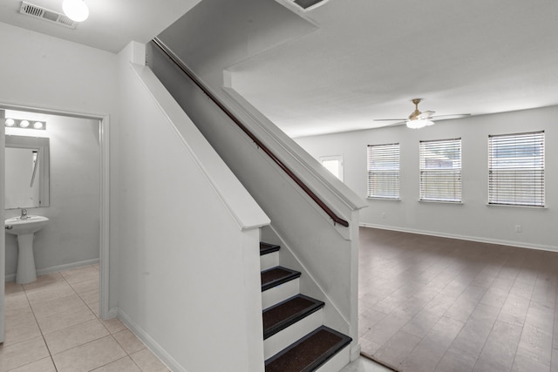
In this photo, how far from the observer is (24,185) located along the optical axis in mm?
4008

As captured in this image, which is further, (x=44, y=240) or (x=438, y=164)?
(x=438, y=164)

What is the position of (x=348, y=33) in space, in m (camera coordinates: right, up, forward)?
(0.62, 1.36, 2.62)

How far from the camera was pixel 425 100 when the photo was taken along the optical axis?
4.83m

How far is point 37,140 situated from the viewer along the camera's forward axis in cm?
404

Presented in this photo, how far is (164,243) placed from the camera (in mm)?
2180

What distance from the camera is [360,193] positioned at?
8.12 m

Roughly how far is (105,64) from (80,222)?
2.72 m

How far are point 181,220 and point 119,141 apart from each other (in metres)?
1.44

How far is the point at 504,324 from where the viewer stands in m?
2.78

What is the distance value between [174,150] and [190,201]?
1.32ft

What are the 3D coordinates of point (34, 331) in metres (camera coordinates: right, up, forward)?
(-2.20, -1.31, 2.64)

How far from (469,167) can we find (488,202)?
0.79 m

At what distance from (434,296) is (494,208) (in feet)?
11.8

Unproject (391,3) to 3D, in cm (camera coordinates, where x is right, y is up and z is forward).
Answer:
(83, 136, 218)

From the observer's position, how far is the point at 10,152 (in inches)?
154

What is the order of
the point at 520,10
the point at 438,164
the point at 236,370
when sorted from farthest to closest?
the point at 438,164 → the point at 520,10 → the point at 236,370

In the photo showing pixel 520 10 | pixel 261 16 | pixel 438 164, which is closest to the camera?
pixel 520 10

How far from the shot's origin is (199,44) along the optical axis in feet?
11.4

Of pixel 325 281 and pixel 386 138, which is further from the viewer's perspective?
pixel 386 138

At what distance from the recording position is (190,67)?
3.82m

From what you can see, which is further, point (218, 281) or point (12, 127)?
point (12, 127)

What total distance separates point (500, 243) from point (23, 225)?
7831 mm
